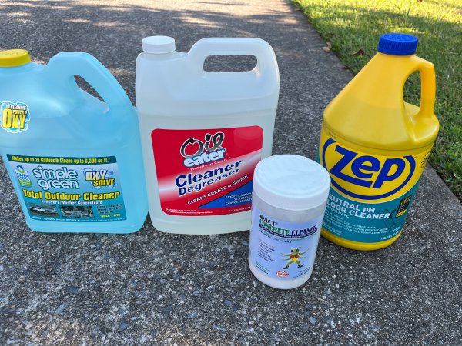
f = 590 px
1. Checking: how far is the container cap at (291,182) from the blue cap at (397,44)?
approx. 22.4 cm
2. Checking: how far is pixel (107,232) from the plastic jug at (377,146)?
approx. 42.9 cm
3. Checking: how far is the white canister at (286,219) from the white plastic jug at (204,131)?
approx. 17.8 cm
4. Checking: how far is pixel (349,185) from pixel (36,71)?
approx. 45.2 cm
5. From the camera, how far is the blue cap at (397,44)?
approx. 76.1 cm
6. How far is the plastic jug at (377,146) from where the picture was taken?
approx. 78.6 cm
